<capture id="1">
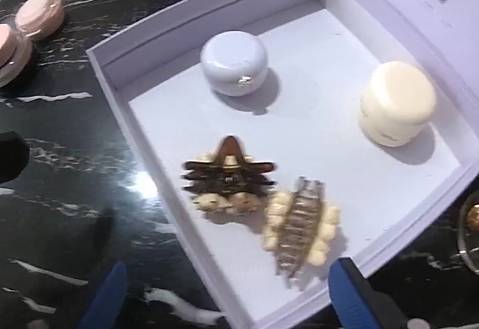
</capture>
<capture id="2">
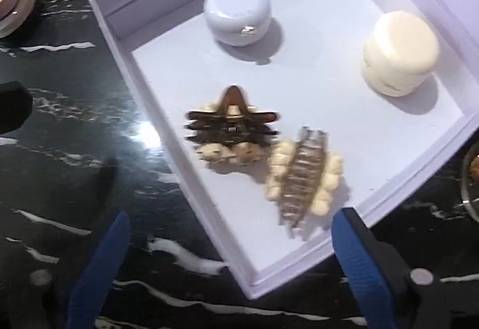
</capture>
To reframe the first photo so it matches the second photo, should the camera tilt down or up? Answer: down
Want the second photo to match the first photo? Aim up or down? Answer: up
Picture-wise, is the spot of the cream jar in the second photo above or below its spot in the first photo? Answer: above
